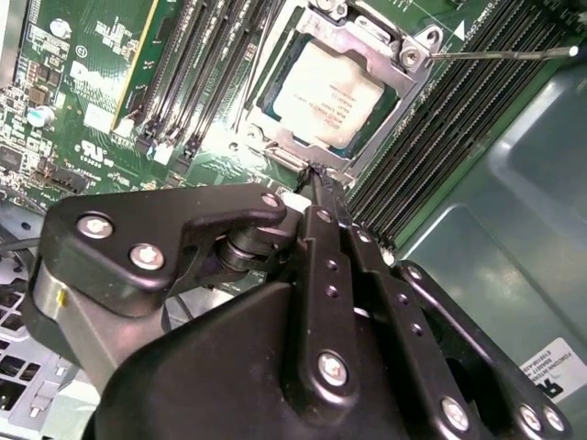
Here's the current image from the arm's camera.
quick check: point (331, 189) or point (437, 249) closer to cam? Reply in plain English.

Point (331, 189), it seems.

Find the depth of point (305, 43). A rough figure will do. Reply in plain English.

Somewhere near 16 cm.

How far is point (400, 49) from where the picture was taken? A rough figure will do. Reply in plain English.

About 17 cm from the camera.

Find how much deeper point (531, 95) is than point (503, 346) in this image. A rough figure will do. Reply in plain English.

by 4 cm

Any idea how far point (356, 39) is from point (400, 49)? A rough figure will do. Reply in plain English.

The distance is about 3 cm.

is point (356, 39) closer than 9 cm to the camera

No

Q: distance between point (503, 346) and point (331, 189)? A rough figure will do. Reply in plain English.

Close to 9 cm.

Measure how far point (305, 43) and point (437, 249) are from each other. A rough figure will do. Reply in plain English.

Roughly 13 cm in a straight line.

